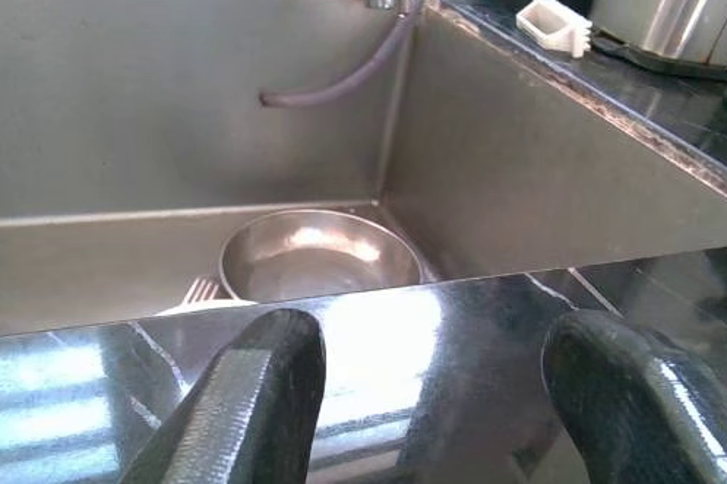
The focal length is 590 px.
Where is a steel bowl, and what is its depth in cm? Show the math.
Location: (296, 253)
Endpoints: (219, 263), (404, 241)
Apparent size = √((404 − 219)² + (263 − 241)²) = 186 px
Physical size ≈ 16.9 cm
Distance = focal length × physical size ÷ apparent size = 590 × 16.9 ÷ 186 = 53.6 cm
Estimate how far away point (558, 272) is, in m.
0.201
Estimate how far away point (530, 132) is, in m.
0.432
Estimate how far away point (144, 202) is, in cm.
54.6
